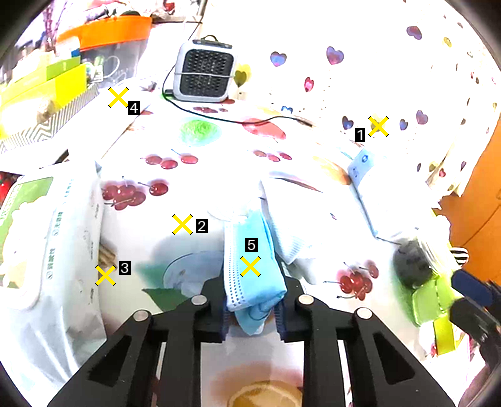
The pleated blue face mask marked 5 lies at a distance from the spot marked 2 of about nine centimetres.
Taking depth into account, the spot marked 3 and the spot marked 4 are forty-two centimetres apart.
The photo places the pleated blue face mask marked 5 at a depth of nine centimetres.
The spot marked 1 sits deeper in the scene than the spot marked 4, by twenty-four centimetres.
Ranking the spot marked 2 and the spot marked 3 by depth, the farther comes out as the spot marked 2.
